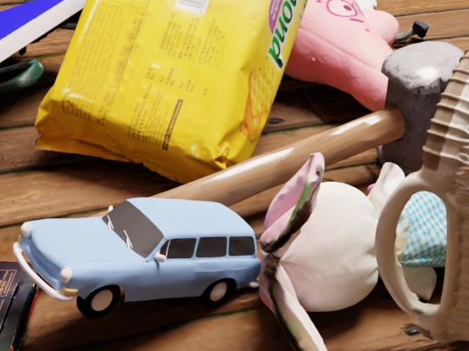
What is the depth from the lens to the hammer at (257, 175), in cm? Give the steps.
Opposite edges: (190, 199), (451, 43)
Actual span parallel to the image plane ≈ 20.8 cm
Apparent span = √((451 - 190)² + (199 - 43)²) = 304 px
Focal length ≈ 820 px
Distance = focal length × actual span / apparent span = 820 × 20.8 / 304 = 56.1 cm
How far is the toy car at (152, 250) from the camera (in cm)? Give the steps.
Opposite edges: (19, 265), (256, 240)
Actual span parallel to the image plane ≈ 13.6 cm
Apparent span = √((256 - 19)² + (265 - 240)²) = 238 px
Distance = focal length × actual span / apparent span = 820 × 13.6 / 238 = 46.9 cm
